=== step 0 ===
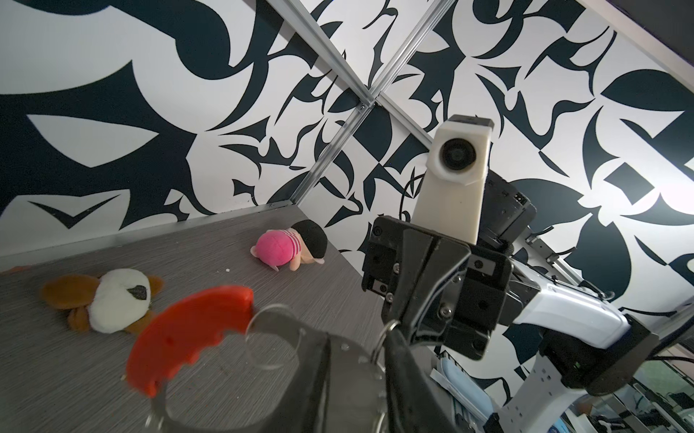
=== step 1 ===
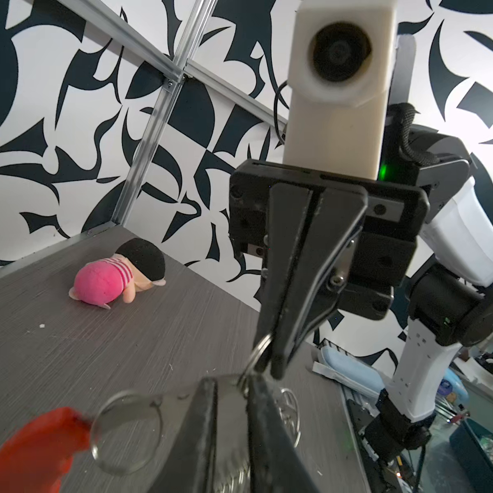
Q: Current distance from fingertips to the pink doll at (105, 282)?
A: 447 millimeters
